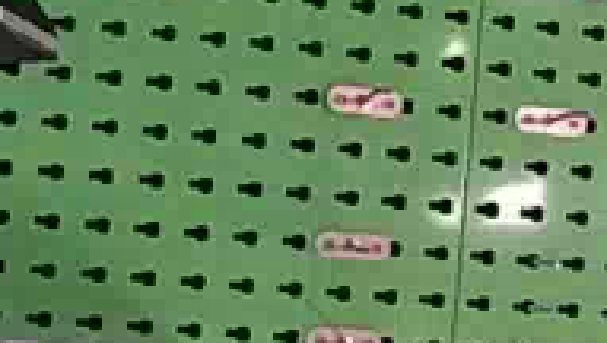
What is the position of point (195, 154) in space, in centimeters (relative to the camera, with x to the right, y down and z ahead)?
(-10.7, -1.6, 70.6)

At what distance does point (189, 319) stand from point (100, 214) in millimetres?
137

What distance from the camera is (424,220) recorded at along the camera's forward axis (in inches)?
27.71

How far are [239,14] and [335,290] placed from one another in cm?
30.0

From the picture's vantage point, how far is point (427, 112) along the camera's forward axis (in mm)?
712

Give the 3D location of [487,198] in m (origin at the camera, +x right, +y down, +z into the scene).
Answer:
(0.193, 0.029, 0.706)

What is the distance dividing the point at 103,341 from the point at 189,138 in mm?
221

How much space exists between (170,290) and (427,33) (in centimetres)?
37.3

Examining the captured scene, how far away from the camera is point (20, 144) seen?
0.704m

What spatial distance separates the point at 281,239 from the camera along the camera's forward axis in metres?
0.723

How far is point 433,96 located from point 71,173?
374 millimetres

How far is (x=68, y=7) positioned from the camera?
715mm

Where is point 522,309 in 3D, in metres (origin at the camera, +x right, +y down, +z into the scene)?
(0.239, 0.150, 0.722)

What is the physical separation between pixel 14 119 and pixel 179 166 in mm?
176

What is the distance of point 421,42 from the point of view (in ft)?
2.354

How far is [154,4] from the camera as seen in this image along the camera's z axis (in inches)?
28.23

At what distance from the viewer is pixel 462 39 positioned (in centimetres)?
71.8

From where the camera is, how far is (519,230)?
0.705 meters
